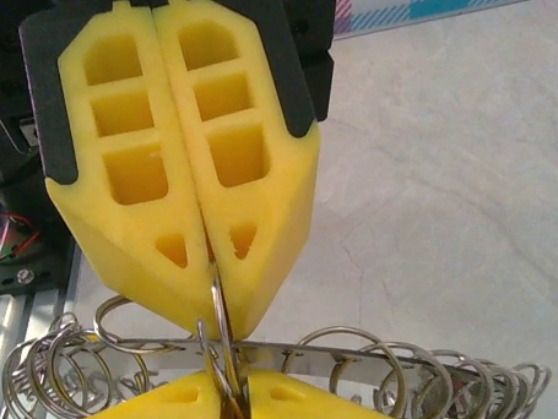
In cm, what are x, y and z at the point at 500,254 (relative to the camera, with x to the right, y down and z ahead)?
(16.7, 3.4, 38.3)

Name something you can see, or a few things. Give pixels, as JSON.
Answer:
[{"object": "thin small ring", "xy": [221, 316]}, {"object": "keyring", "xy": [369, 357]}]

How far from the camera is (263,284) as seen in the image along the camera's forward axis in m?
0.084

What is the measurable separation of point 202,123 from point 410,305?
30.5cm

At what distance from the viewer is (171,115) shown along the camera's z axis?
0.086 meters

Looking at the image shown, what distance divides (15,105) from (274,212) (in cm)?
8.5

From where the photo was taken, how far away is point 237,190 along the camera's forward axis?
0.084m

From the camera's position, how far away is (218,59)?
97mm

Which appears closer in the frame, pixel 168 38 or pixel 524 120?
pixel 168 38

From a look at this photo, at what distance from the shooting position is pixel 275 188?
3.35 inches

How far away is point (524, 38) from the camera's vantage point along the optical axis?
0.592 meters

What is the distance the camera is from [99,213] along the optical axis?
0.079 metres

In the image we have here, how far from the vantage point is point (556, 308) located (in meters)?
0.348

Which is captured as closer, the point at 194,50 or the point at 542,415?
the point at 194,50

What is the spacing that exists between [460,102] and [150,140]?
0.495 m

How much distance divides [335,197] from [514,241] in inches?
5.72

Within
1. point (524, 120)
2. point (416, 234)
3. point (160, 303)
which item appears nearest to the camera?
point (160, 303)

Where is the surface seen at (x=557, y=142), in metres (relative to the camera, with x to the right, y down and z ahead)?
(0.250, -0.060, 0.462)
